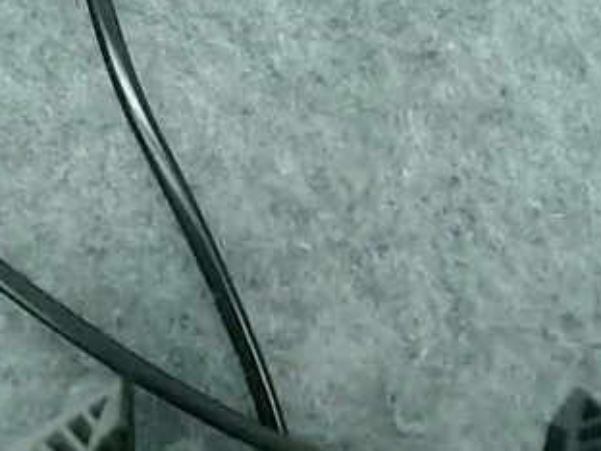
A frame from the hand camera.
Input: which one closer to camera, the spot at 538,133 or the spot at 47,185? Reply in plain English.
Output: The spot at 47,185.
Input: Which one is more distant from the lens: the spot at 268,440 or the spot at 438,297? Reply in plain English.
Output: I think the spot at 438,297.
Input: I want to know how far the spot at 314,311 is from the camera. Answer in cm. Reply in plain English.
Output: Somewhere near 20cm.
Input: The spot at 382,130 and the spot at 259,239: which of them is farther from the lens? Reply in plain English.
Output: The spot at 382,130 is deeper.
